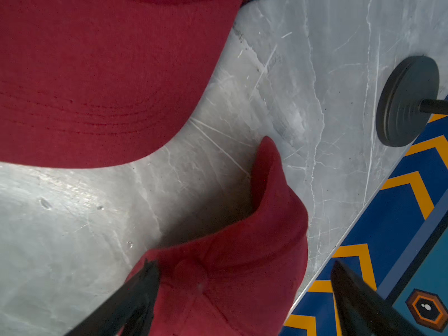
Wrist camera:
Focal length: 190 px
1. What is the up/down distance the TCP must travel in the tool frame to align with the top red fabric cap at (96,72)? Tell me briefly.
Approximately 3.3 inches up.
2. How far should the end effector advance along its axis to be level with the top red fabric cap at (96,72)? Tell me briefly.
I'd say 1.3 inches.
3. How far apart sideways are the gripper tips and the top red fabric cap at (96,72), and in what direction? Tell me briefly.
Approximately 2.8 inches to the left.
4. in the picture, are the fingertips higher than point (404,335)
Yes.
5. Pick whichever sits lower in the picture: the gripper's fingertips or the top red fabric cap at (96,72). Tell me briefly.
In the picture, the gripper's fingertips appear lower than the top red fabric cap at (96,72).
